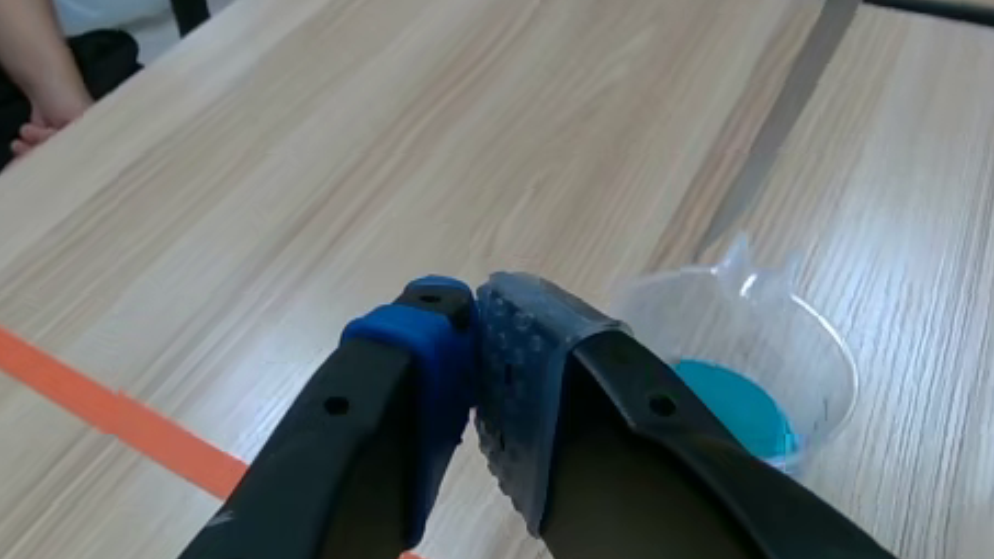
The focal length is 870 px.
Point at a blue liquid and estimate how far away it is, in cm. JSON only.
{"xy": [738, 402], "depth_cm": 37.0}
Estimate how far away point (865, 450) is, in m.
0.380
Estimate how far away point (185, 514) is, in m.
0.384
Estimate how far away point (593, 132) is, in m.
0.554
